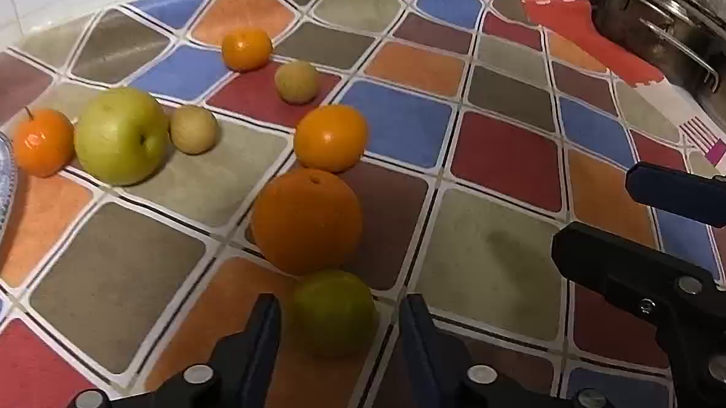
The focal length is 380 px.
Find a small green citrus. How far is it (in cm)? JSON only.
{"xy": [335, 313], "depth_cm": 11.9}
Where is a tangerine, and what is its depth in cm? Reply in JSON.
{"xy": [247, 49], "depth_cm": 23.4}
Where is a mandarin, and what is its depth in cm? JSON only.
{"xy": [43, 141], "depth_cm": 15.9}
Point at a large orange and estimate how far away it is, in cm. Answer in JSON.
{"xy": [307, 221], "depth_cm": 13.0}
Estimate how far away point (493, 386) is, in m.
0.070
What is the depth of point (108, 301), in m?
0.133
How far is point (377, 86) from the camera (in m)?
0.246
